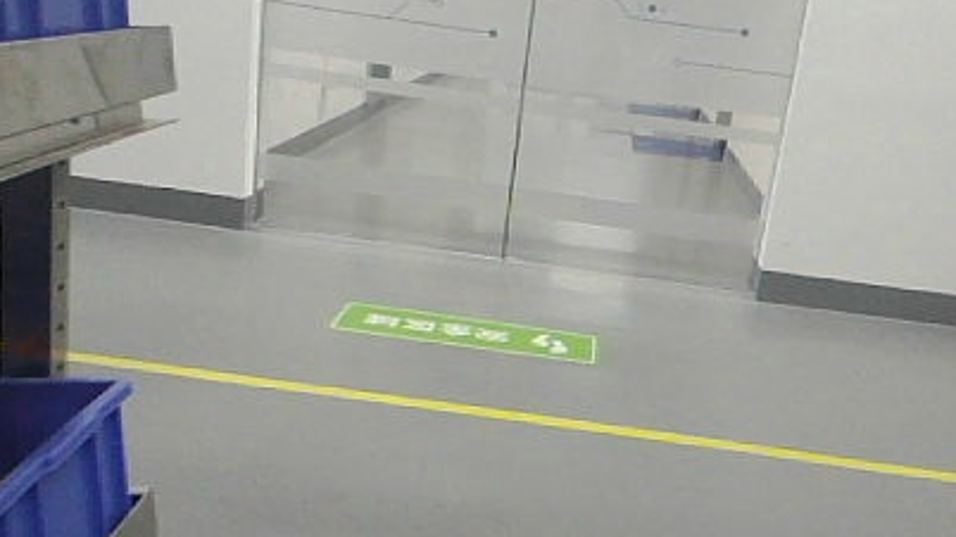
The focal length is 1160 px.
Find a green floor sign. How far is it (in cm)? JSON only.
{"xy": [357, 319], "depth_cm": 340.7}
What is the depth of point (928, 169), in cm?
410.2
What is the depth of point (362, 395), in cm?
284.2
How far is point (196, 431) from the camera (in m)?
2.517
